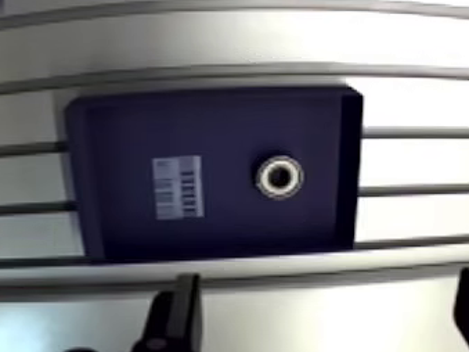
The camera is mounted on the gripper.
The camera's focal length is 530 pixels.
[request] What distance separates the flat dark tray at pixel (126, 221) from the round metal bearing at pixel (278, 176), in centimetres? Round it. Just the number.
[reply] 12
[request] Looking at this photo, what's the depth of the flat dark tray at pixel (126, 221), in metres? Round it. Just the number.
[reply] 0.41
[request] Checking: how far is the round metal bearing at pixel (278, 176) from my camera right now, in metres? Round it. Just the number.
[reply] 0.40
